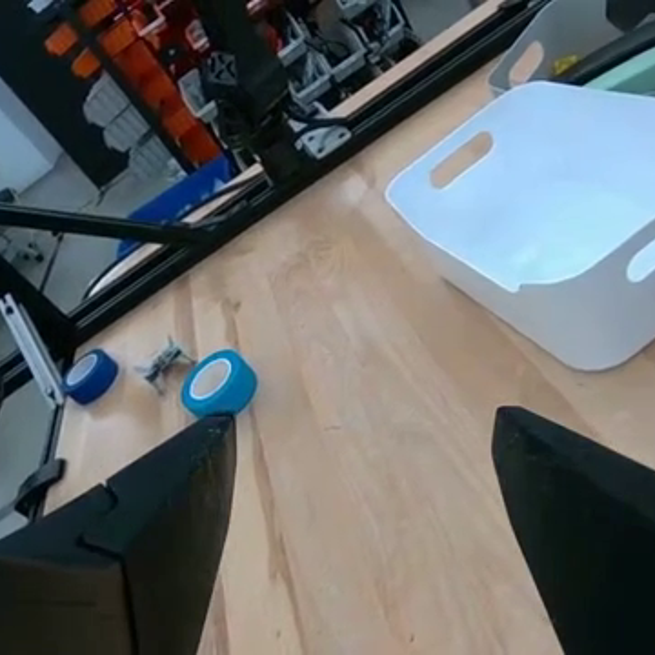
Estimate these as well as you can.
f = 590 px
With respect to the blue tape roll at pixel 221,382, does a rightward slide of the gripper in the camera image move it away from it or toward it?
Away from it.

Would swinging the camera right bring the blue tape roll at pixel 221,382 closer to the middle of the image?
No.

